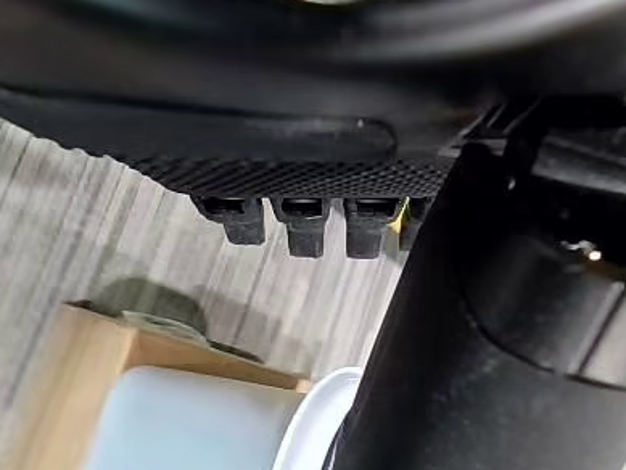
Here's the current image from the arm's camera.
From the lens, point (x=63, y=391) is about 0.620 m away.
The camera sees point (x=292, y=219) at a depth of 0.189 m.
Of point (x=580, y=414) and point (x=163, y=424), the lower depth value goes to point (x=580, y=414).
Looking at point (x=623, y=374) and point (x=222, y=448), what sits nearer the lens is point (x=623, y=374).
From where the picture was taken, point (x=18, y=111) is about 0.066 m away.
A straight line from point (x=63, y=391) to point (x=623, y=374) would be 0.682 m long.
